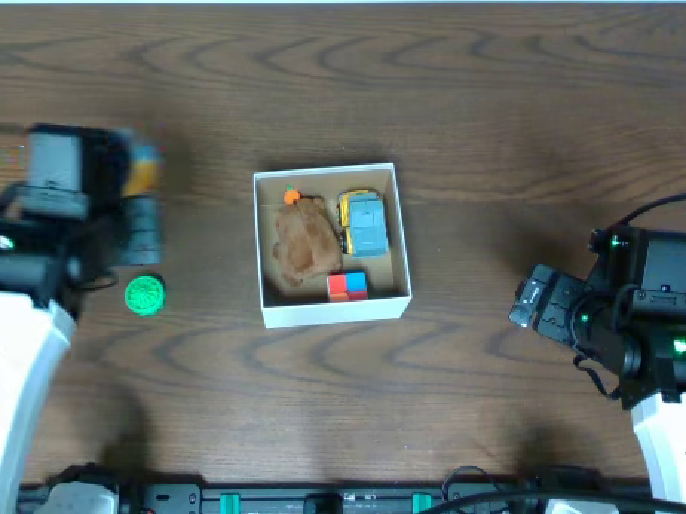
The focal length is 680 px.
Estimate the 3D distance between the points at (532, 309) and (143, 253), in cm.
40.1
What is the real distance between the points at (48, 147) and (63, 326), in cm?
13.8
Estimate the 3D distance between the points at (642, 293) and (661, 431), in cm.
11.9
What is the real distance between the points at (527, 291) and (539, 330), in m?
0.042
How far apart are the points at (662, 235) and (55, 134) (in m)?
0.487
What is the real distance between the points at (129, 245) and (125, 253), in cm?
0.8
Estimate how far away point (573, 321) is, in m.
0.661
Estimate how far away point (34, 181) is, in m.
0.516
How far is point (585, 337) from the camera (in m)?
0.635
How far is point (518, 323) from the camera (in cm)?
70.8
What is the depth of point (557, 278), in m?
0.680
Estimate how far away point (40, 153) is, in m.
0.513
